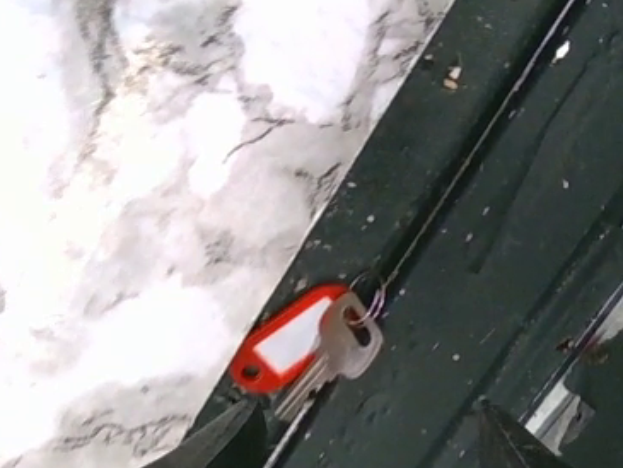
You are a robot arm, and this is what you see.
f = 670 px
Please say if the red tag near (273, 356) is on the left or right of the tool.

left

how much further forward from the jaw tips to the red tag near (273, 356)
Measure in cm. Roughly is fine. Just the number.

4

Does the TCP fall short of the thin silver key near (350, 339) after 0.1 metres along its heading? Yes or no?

no

